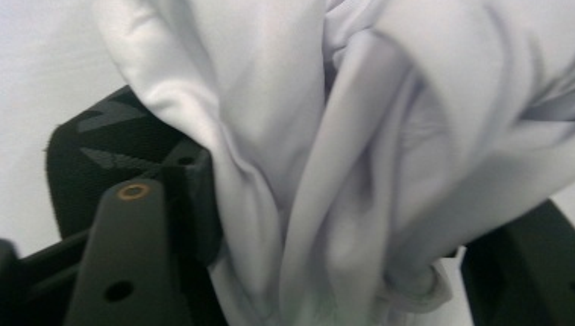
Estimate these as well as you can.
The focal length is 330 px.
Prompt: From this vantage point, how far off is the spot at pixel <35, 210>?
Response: 10.7 cm

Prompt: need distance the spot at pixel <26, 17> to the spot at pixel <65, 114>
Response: 3.8 cm

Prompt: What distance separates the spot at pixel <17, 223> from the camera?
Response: 10.6 cm

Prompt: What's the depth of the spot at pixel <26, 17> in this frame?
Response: 11.5 cm

